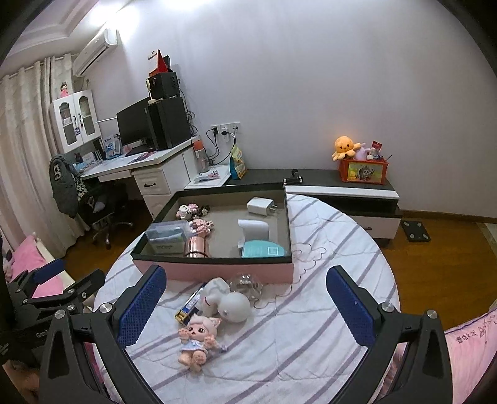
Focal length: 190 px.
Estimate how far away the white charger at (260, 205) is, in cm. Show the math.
Physical size ≈ 6.5 cm
Edges: (247, 203), (276, 209)
Size in the image = √((276 − 247)² + (209 − 203)²) = 30 px
Depth = focal length × physical size / size in the image = 190 × 6.5 / 30 = 41.2 cm
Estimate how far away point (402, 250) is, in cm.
102.4
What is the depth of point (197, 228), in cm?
38.1
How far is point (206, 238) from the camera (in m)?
0.391
